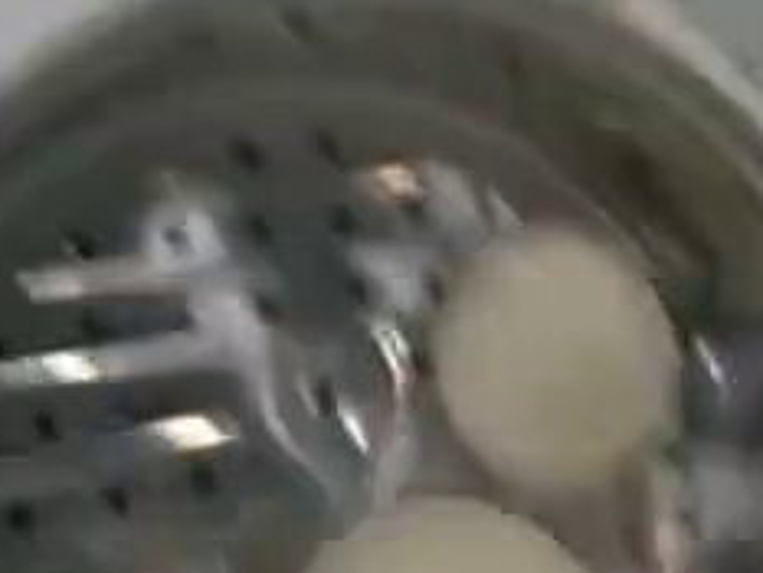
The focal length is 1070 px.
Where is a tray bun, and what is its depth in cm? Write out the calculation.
Pixel: (551, 351)
Edge pixels: (495, 240), (617, 484)
Size in the image = √((617 − 495)² + (484 − 240)²) = 273 px
Real size ≈ 8.0 cm
Distance = focal length × real size / size in the image = 1070 × 8.0 / 273 = 31.4 cm
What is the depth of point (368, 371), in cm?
31.8
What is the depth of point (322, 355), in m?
0.314
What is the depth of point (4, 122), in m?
0.230
